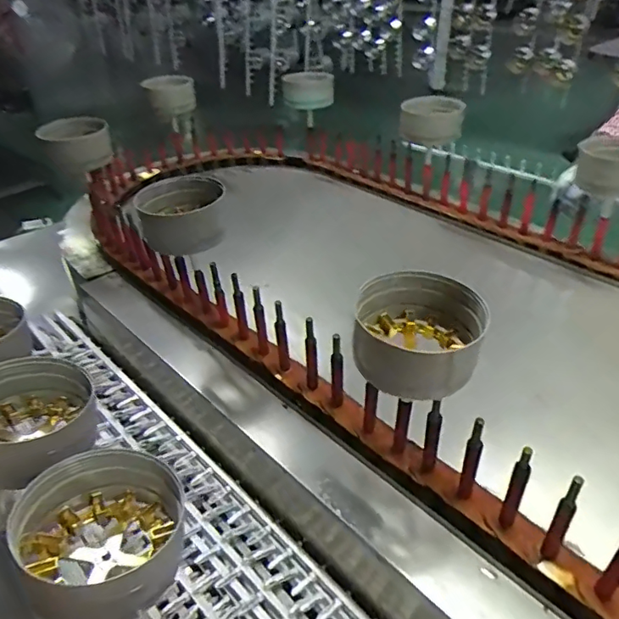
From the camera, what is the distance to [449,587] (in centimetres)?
56.1

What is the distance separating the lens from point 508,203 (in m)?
1.143

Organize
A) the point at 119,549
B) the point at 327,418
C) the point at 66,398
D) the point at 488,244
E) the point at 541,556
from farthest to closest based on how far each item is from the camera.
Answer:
1. the point at 488,244
2. the point at 327,418
3. the point at 66,398
4. the point at 541,556
5. the point at 119,549

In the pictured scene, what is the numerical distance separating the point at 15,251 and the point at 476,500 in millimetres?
1400

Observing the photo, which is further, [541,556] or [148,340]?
[148,340]

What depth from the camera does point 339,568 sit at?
687 mm

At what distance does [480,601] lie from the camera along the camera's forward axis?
21.47 inches

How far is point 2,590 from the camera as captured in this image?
690 mm

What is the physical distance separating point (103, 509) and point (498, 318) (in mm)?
950

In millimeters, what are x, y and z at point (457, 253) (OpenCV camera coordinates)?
(356, -134, 1248)

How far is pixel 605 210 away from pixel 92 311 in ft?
3.487

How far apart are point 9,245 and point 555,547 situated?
4.943 ft

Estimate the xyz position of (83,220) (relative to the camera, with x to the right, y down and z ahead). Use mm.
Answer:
(-555, -220, 1274)

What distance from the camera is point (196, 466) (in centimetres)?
84.2

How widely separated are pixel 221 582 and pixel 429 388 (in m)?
0.408

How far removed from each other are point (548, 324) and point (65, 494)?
99.4cm

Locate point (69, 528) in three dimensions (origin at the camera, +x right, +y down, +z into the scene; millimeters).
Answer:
(-227, 208, 492)

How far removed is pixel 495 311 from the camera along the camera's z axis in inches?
47.16

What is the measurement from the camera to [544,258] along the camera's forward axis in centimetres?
110.3

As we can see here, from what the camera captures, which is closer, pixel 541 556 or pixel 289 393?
pixel 541 556

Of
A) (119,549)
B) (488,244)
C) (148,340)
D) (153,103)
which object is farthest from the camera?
(153,103)

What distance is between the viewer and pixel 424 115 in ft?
3.887

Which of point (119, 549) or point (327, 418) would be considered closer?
point (119, 549)
